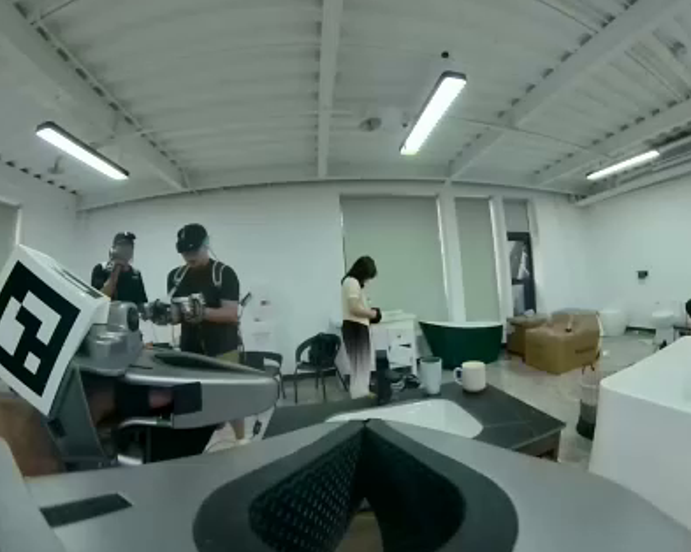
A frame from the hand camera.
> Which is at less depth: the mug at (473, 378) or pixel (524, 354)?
the mug at (473, 378)
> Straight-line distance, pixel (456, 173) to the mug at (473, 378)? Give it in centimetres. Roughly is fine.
345 centimetres
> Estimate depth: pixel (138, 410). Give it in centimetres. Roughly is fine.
12 centimetres
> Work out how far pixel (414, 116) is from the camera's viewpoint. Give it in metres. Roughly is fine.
2.32 metres
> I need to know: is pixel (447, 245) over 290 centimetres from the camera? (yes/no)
yes
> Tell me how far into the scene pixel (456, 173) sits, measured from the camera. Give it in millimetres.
3523 millimetres
